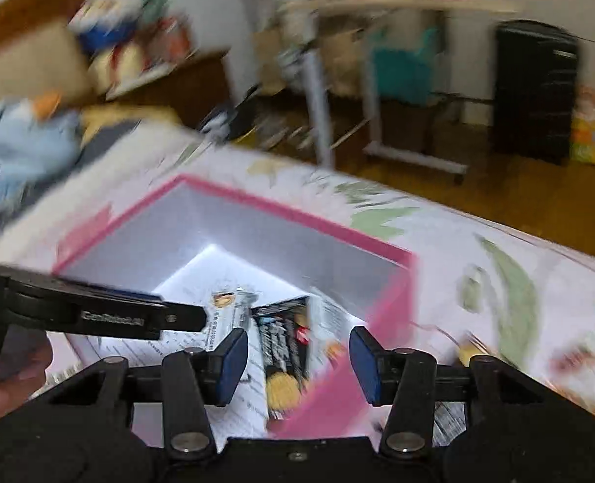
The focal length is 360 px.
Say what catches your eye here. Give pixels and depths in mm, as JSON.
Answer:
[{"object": "rolling table", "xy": [410, 0], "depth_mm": 663}]

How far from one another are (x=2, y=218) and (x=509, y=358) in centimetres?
103.2

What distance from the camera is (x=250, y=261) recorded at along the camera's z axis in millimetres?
413

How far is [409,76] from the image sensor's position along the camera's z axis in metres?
1.260

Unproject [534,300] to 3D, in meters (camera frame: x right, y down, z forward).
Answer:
(0.233, 0.056, 0.303)

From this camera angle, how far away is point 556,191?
1.056 metres

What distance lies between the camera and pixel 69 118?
34.41 inches

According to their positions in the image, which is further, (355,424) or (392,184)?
(392,184)

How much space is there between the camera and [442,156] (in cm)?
130.5

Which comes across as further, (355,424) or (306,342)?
(306,342)

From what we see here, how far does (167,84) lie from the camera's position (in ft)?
3.577

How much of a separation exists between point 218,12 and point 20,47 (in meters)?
0.954

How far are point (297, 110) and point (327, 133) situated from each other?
0.813 metres

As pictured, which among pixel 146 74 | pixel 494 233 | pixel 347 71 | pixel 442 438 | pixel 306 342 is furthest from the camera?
pixel 347 71

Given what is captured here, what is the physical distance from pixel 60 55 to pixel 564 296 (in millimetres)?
1451

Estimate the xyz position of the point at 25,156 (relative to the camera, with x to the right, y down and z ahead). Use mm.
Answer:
(-688, -222, 723)

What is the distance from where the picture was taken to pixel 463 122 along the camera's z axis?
4.895 ft

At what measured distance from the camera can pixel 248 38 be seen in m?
1.671
